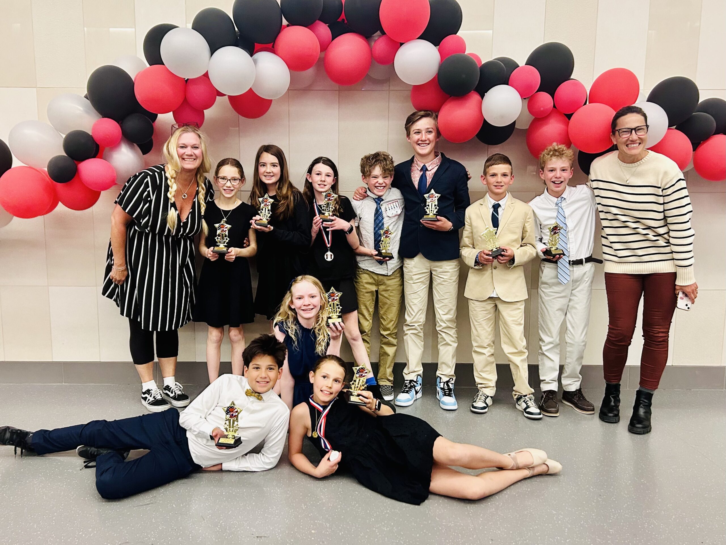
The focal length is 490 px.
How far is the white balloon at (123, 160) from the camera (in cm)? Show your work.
Edges: (104, 148), (126, 181)
True size ≈ 25.6 cm
Apparent size = √((126 - 104)² + (181 - 148)²) = 40 px
Depth = focal length × true size / apparent size = 490 × 25.6 / 40 = 313.6 cm
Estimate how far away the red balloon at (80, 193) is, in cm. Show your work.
Edges: (55, 182), (85, 209)
True size ≈ 26.4 cm
Apparent size = √((85 - 55)² + (209 - 182)²) = 40 px
Depth = focal length × true size / apparent size = 490 × 26.4 / 40 = 323.4 cm
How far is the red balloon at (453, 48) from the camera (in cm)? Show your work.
Edges: (438, 52), (465, 41)
True size ≈ 18.2 cm
Apparent size = √((465 - 438)² + (52 - 41)²) = 29 px
Depth = focal length × true size / apparent size = 490 × 18.2 / 29 = 307.5 cm
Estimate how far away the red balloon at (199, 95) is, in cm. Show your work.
Edges: (200, 76), (200, 110)
True size ≈ 21.9 cm
Apparent size = 110 - 76 = 34 px
Depth = focal length × true size / apparent size = 490 × 21.9 / 34 = 315.6 cm
